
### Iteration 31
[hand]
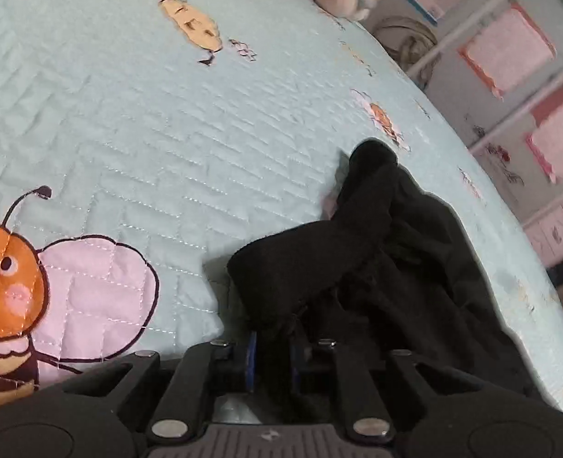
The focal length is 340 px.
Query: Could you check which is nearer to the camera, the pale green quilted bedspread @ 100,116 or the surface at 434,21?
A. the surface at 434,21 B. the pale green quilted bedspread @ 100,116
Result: B. the pale green quilted bedspread @ 100,116

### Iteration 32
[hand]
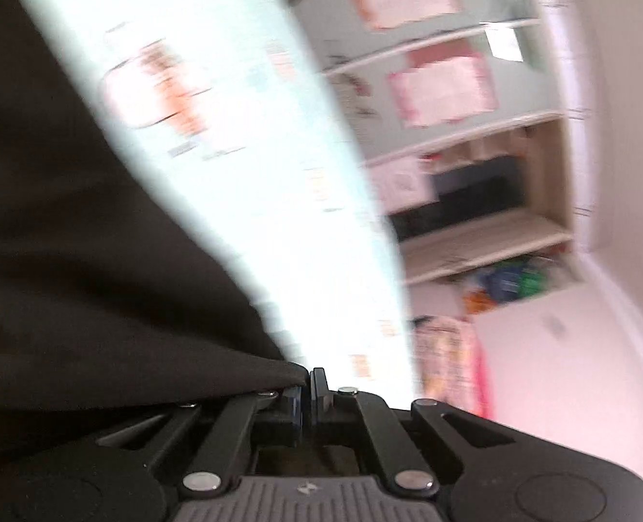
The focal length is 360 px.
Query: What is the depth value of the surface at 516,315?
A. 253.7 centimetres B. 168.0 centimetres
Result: A. 253.7 centimetres

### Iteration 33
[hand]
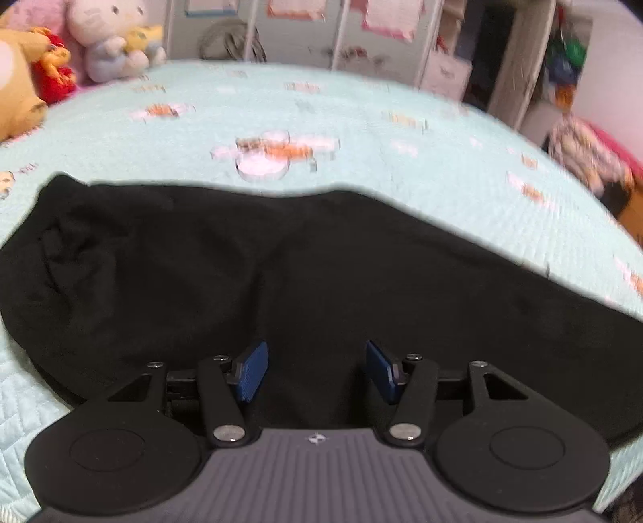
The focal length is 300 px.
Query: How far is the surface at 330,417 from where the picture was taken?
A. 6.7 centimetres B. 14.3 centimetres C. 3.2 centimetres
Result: B. 14.3 centimetres
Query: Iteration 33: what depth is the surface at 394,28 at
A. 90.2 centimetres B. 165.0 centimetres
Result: B. 165.0 centimetres
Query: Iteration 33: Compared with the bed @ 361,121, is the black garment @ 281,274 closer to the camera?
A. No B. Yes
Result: B. Yes
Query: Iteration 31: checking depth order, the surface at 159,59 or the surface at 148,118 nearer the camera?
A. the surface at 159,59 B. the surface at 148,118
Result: B. the surface at 148,118
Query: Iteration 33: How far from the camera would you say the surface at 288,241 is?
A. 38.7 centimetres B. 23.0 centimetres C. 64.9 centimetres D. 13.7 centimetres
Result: B. 23.0 centimetres
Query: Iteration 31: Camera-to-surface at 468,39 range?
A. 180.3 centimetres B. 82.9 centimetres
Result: A. 180.3 centimetres
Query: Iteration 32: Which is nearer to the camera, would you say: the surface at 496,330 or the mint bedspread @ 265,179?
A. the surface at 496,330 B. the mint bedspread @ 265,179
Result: B. the mint bedspread @ 265,179
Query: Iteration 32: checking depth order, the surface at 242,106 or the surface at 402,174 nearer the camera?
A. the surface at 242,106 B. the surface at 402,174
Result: A. the surface at 242,106
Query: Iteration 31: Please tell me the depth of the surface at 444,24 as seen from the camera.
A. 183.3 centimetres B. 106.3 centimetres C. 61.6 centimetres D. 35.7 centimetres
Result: A. 183.3 centimetres
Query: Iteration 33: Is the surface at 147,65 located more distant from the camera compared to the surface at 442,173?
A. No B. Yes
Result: B. Yes
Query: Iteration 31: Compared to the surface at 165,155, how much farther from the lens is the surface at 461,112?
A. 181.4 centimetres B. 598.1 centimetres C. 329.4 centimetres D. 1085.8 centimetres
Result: A. 181.4 centimetres
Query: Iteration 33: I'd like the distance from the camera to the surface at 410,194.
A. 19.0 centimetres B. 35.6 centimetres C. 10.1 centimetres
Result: B. 35.6 centimetres
